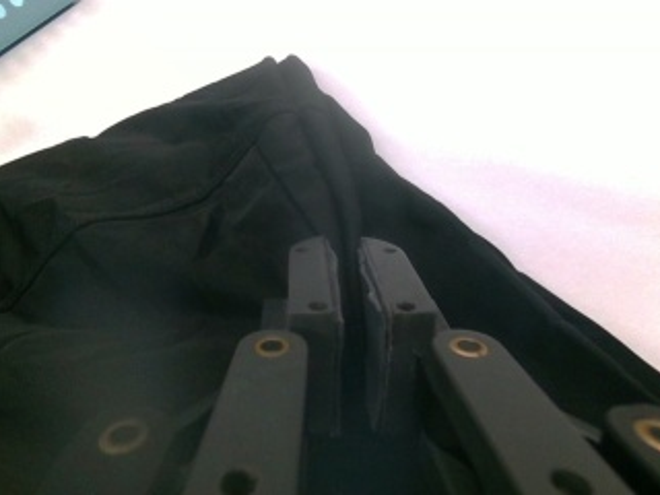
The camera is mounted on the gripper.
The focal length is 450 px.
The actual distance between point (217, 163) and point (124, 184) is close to 45 mm.
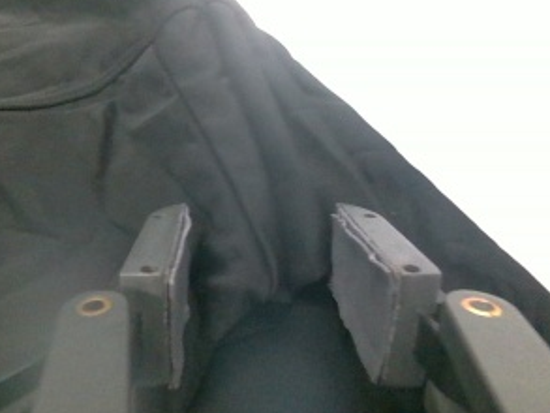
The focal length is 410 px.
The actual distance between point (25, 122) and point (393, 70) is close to 141 mm.
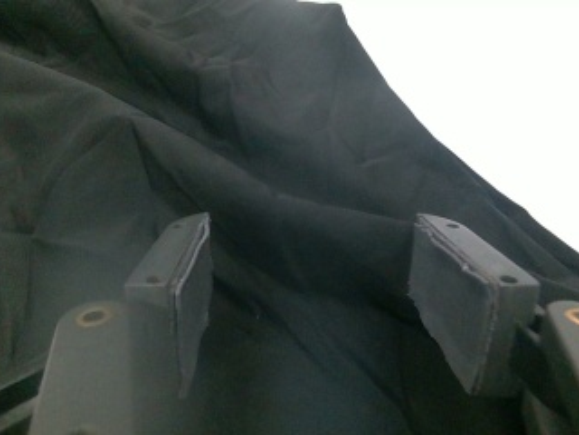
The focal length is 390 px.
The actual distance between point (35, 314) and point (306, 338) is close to 86 mm.
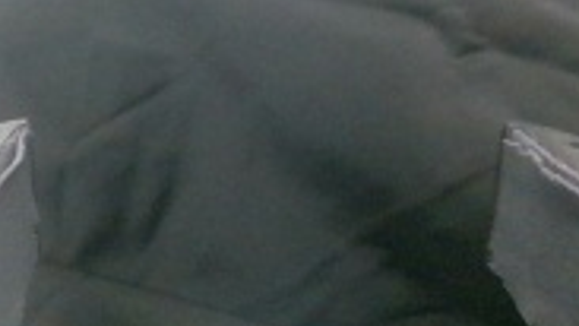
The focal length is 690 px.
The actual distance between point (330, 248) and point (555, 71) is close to 74 mm.
